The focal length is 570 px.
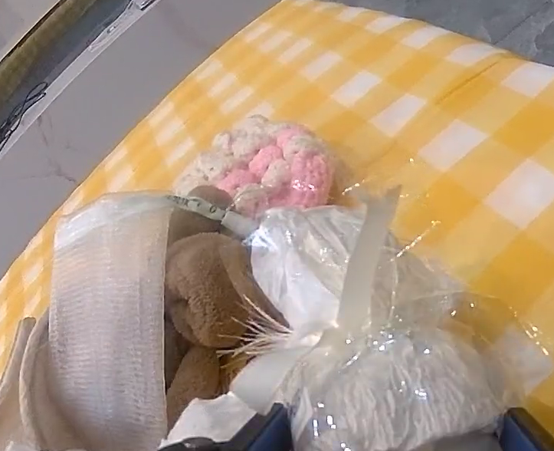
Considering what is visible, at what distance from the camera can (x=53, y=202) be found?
1694 millimetres

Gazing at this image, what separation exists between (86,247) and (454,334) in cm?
18.1

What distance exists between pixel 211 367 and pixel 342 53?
10.29 inches

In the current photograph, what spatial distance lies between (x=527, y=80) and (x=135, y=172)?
0.338m

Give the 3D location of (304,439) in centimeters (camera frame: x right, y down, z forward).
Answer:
(0.5, 4.5, 11.7)

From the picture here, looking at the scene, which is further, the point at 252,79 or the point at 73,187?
the point at 73,187

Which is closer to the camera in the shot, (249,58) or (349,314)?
(349,314)

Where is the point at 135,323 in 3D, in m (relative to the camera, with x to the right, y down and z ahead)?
(-0.057, 0.037, 0.222)

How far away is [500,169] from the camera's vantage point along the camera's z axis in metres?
0.246

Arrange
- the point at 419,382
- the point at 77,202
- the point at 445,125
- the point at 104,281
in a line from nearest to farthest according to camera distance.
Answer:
the point at 419,382
the point at 104,281
the point at 445,125
the point at 77,202

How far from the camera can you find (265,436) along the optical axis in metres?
0.108

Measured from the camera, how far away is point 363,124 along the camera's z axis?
33.1cm

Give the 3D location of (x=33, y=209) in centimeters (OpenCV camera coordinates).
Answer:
(-76.3, -6.5, 167.7)

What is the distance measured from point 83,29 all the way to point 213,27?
466 millimetres

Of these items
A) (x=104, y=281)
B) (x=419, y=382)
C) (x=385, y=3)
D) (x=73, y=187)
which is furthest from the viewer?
(x=73, y=187)

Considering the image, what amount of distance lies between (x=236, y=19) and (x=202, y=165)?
1447 mm

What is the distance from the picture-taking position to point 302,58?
0.435 meters

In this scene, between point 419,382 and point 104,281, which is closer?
point 419,382

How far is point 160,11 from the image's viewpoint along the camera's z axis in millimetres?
1560

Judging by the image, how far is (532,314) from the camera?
0.193 meters

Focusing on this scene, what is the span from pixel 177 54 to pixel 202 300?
1539 millimetres

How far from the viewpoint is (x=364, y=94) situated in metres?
0.351

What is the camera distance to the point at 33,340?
260 millimetres
